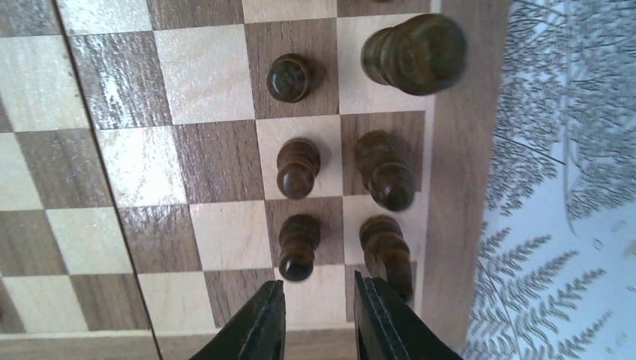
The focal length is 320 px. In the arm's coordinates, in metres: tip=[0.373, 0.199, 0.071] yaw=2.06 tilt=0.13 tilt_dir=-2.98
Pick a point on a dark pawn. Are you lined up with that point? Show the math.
Dark pawn: pixel (298, 238)
Going straight down, the gripper lands at: (323, 240)
Gap right in the image ≈ -0.009 m
Gap up in the image ≈ 0.007 m
Image right, in the arm's axes = (cos(yaw), sin(yaw)) = (cos(2.06), sin(2.06)) = (-0.470, 0.883)
Image up, in the arm's axes = (-sin(yaw), cos(yaw)) = (-0.883, -0.470)
Move = gap right · image right + gap up · image up = -0.009 · (-0.470, 0.883) + 0.007 · (-0.883, -0.470) = (-0.002, -0.011) m
New position = tip + move = (0.373, 0.199) + (-0.002, -0.011) = (0.371, 0.188) m
Length of the move = √((-0.002)² + (-0.011)²) = 0.011 m
Lined up (within 0.02 m)? 0.011 < 0.02, so yes
